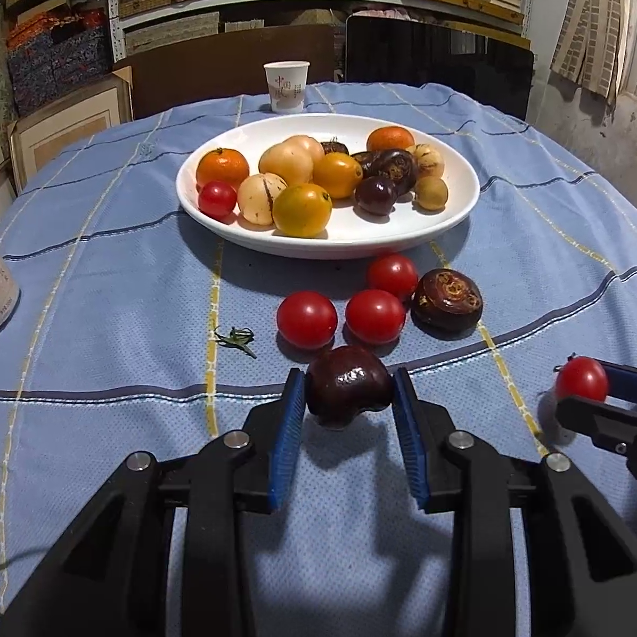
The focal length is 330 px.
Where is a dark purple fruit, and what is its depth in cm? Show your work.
Location: (347, 380)
Opposite edges: (329, 350), (359, 412)
Size in the image = sqrt((359 - 329)^2 + (412 - 350)^2) = 69 px
Physical size ≈ 2.5 cm
Depth = focal length * physical size / size in the image = 330 * 2.5 / 69 = 12.0 cm
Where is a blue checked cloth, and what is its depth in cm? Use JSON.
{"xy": [105, 366], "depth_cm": 15.4}
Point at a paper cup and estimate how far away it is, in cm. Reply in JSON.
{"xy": [285, 78], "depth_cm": 41.6}
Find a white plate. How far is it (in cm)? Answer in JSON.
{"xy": [339, 243], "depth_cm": 17.5}
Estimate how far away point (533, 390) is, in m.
0.159
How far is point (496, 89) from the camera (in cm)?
125.8
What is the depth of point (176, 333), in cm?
17.3
